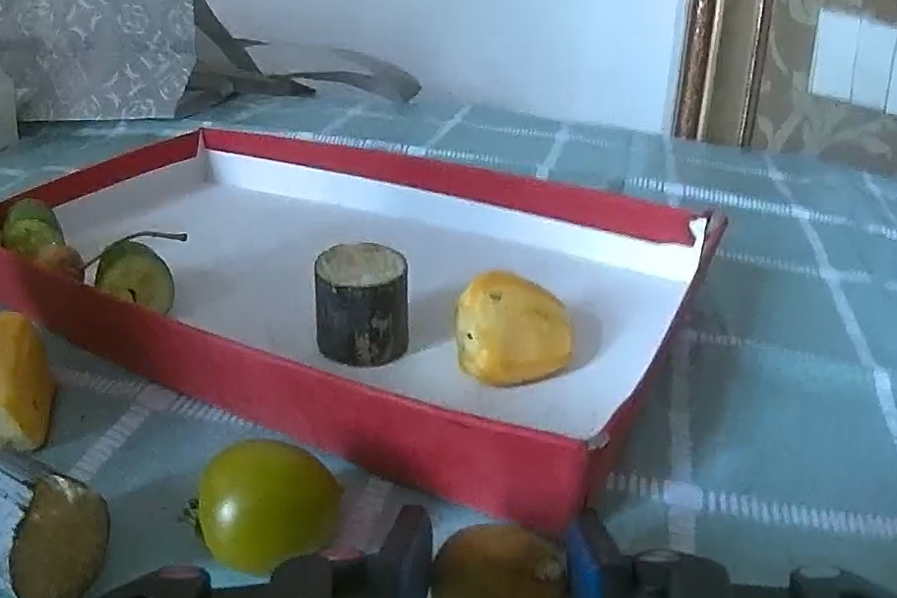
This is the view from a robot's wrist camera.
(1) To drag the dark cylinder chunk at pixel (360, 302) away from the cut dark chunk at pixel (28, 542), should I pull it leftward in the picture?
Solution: No
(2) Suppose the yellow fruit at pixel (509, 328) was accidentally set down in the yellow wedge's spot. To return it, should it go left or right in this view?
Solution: Right
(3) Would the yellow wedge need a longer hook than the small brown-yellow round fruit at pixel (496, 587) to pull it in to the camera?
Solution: Yes
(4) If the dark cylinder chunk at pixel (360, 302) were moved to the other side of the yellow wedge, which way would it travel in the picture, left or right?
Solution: Left
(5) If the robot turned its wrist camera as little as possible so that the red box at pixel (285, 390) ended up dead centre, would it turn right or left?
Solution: Left
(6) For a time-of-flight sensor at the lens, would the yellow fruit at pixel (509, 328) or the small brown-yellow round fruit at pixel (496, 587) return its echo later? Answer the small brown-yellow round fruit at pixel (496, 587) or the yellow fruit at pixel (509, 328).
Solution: The yellow fruit
